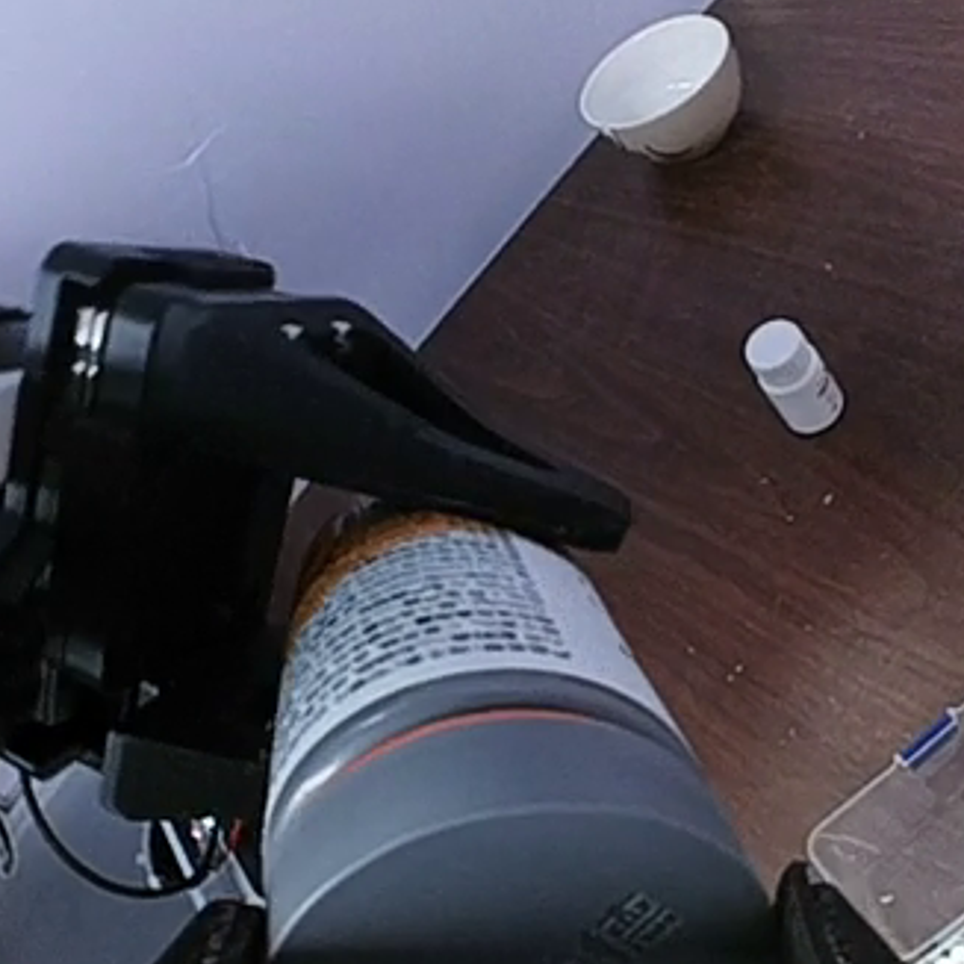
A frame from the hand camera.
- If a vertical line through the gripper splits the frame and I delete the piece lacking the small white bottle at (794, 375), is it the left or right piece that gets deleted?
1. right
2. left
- 2
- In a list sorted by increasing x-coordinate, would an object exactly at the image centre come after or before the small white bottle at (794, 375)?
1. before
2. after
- 1
